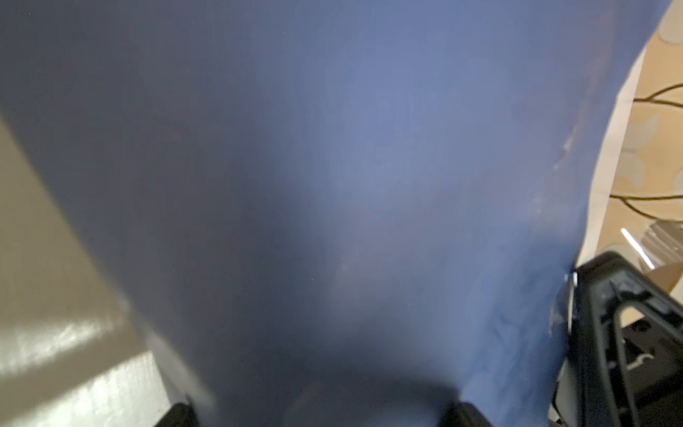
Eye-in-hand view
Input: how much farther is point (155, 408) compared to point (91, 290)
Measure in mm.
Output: 20 mm
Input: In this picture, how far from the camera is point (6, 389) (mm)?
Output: 83 mm
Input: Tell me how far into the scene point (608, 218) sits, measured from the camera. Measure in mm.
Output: 618 mm
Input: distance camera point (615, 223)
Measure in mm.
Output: 615 mm
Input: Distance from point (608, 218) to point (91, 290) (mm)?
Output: 737 mm
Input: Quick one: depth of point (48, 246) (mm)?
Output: 83 mm
